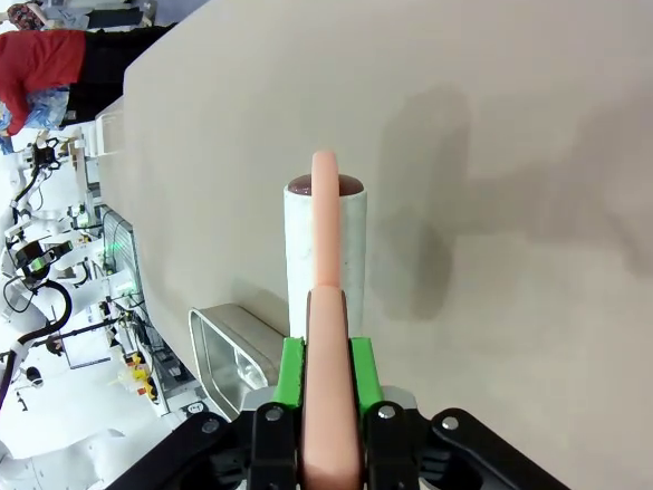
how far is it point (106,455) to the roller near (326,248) roughly 82.7 cm
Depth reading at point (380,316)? roughly 28.7 cm
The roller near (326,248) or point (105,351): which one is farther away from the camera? point (105,351)
